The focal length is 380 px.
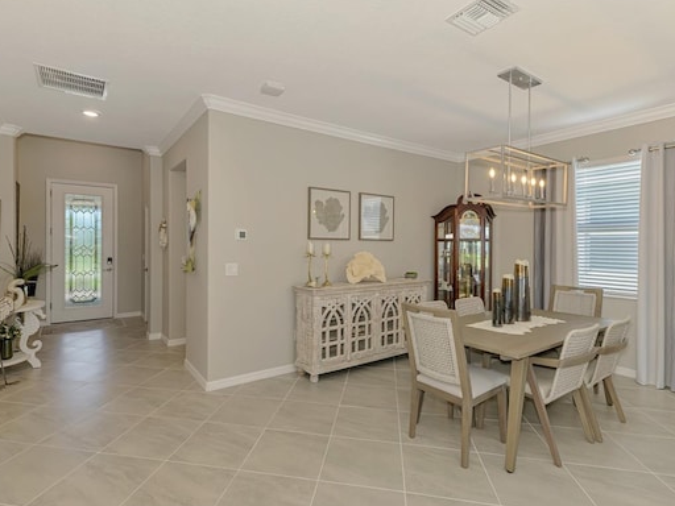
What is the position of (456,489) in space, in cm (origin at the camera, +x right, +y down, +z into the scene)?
(62, 124, 207)

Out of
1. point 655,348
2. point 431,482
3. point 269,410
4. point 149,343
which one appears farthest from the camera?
point 149,343

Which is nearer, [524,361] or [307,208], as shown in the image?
[524,361]

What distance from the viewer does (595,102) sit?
3462 millimetres

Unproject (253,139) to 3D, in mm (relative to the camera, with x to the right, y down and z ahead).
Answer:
(-778, -1049, 3477)

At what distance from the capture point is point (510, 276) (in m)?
3.06

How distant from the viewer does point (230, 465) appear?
7.23 feet

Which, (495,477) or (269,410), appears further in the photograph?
(269,410)

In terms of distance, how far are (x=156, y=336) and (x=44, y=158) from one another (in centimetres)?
321

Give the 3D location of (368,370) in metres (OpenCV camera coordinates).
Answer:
(0.30, 1.20, 3.93)

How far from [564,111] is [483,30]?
75.1 inches

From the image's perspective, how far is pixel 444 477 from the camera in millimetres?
2168

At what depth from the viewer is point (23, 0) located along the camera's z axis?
1875 millimetres

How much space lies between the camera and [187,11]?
2.00 m

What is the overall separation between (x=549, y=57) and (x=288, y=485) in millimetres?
3094

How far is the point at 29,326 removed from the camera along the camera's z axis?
363 cm

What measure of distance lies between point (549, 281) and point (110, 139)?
5.28 m

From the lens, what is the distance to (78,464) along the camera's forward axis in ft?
7.06

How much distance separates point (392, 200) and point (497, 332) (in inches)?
91.8

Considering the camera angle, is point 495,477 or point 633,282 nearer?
point 495,477

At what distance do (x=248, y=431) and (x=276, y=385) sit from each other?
85cm

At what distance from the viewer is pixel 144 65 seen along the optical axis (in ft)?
8.48

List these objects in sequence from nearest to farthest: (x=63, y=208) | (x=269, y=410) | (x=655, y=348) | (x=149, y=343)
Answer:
(x=269, y=410) → (x=655, y=348) → (x=149, y=343) → (x=63, y=208)
